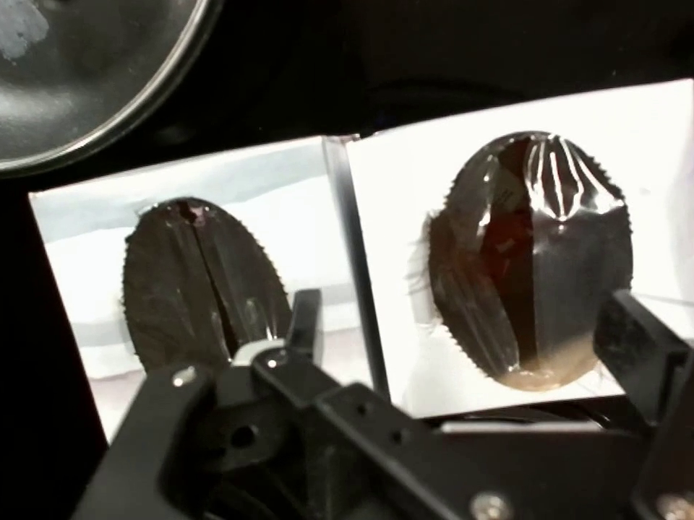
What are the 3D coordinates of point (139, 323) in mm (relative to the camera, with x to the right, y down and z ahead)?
(-79, 24, 205)

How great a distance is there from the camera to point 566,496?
0.080 metres

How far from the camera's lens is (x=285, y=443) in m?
0.112

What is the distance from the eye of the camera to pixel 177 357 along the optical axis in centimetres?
20.8

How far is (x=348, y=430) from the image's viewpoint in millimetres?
86

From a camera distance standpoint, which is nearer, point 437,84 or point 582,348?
point 582,348

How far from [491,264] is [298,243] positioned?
0.222ft

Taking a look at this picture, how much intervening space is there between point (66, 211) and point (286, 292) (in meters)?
0.085

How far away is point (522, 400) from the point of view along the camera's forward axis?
194 mm

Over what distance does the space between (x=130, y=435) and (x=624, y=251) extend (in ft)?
0.521

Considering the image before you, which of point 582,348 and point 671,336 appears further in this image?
point 582,348

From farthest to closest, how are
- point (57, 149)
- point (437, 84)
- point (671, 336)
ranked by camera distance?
point (437, 84)
point (57, 149)
point (671, 336)

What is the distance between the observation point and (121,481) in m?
0.083

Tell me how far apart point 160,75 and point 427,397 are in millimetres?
174

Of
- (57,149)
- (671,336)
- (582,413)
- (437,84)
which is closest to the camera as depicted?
(671,336)

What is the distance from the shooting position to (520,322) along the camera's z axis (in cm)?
18.6

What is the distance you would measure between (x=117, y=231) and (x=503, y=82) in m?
0.214

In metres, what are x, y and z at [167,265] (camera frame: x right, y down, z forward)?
(-0.066, 0.002, 0.198)

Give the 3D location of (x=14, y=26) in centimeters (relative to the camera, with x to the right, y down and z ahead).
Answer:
(-13.5, -9.5, 22.1)

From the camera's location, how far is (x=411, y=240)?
0.183 metres

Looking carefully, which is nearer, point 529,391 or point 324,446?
point 324,446

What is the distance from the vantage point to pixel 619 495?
8.0 cm

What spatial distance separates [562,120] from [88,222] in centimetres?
16.8
